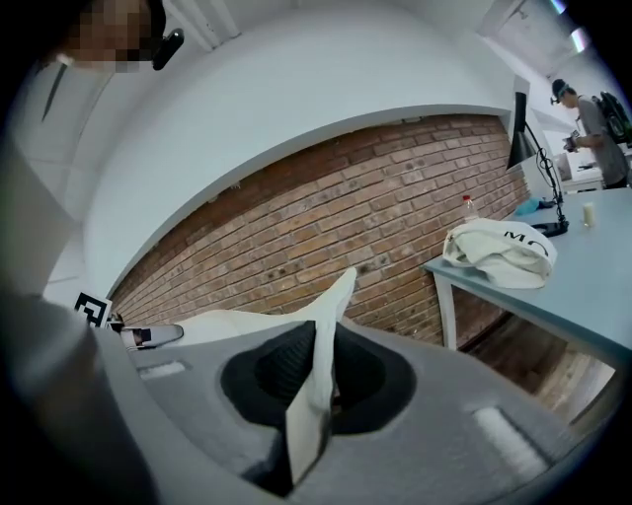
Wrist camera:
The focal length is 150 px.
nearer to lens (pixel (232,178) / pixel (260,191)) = Pixel (232,178).
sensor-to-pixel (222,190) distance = 25.7 inches.
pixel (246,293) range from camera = 27.2 inches.
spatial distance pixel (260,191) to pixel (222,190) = 8.6 inches.
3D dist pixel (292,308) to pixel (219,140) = 32.9 inches.
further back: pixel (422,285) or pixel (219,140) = Pixel (422,285).
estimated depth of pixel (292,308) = 26.6 inches.
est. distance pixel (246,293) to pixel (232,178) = 21.5 inches.
